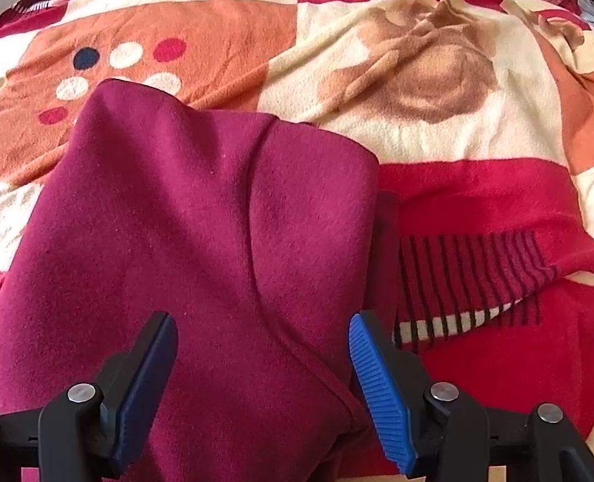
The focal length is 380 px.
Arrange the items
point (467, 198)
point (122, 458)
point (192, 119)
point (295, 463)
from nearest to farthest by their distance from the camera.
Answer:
point (122, 458), point (295, 463), point (192, 119), point (467, 198)

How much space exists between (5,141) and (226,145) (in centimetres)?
25.0

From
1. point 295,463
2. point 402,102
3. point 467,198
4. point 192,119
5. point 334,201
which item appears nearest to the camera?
point 295,463

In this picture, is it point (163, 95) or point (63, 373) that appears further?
point (163, 95)

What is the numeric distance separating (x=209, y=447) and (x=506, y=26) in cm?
44.5

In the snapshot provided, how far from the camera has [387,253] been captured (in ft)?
0.618

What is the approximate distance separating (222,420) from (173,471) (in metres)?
0.027

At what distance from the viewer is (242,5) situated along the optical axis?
1.065 ft

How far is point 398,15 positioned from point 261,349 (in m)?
0.321

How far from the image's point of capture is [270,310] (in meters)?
0.157

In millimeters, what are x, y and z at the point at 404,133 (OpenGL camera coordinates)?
(81, 79, -268)

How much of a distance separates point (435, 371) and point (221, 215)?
0.457ft

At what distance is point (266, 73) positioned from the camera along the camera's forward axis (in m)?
0.289

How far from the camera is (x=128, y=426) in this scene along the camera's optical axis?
0.067 meters

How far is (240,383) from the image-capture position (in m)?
0.135

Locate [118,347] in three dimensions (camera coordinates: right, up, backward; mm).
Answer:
(-74, -45, -142)

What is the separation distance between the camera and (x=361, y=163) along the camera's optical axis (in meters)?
0.190

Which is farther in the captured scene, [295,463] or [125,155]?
[125,155]

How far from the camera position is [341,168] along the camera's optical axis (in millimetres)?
189

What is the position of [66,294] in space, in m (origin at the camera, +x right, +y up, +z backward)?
(-0.102, -0.025, -0.146)

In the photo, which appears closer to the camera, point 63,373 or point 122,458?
point 122,458

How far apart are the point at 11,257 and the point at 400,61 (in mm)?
343

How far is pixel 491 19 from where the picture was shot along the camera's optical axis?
0.314 m
